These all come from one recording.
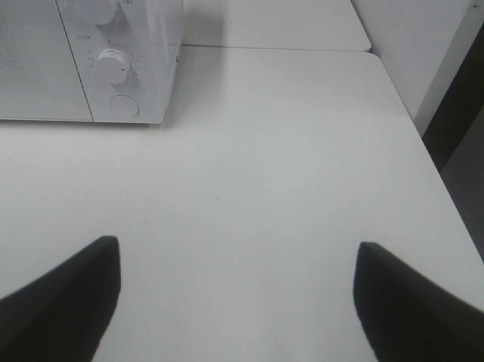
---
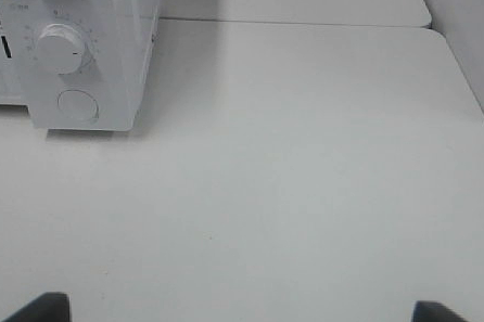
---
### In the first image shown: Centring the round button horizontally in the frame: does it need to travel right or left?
Right.

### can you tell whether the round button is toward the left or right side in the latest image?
Left.

